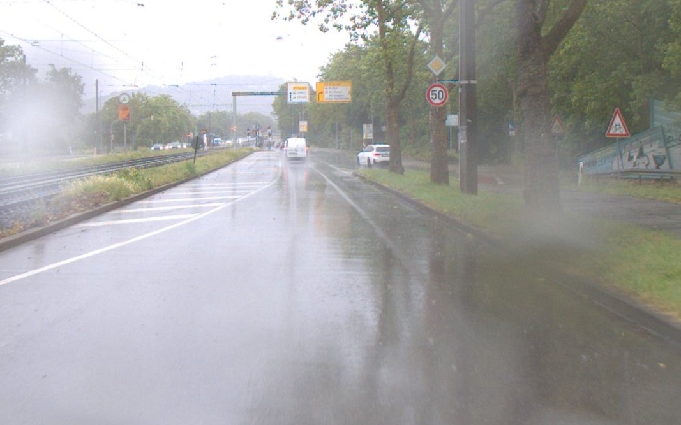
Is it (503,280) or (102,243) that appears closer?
(102,243)

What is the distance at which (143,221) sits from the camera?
1927 cm

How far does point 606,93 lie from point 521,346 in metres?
33.5

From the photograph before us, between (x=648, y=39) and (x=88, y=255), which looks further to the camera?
(x=648, y=39)

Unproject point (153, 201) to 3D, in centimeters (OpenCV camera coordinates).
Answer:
(-473, -28, 2605)

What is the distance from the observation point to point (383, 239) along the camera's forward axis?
28.3 metres

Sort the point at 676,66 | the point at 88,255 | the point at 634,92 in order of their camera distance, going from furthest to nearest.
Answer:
the point at 634,92 → the point at 676,66 → the point at 88,255

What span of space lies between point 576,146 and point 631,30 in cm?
871

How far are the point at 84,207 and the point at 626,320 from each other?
1340cm

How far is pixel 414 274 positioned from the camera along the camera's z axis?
92.7 feet

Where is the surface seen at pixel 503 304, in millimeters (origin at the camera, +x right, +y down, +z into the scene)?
(4372, 2347, 27908)

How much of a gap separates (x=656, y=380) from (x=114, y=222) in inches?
539

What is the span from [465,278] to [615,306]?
18.0 m

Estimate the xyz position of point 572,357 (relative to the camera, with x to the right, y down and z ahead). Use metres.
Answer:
(1.69, 1.00, 7.60)

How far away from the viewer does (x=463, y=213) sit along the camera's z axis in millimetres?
20133

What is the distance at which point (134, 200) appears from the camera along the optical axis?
25458mm

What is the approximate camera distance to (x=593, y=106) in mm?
49898

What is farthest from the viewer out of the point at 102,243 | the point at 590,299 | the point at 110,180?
the point at 110,180

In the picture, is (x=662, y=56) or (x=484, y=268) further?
(x=662, y=56)

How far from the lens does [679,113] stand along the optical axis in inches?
1858

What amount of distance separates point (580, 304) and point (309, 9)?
3169 cm

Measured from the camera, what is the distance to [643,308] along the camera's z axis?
931 cm

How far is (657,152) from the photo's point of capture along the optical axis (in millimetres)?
48284
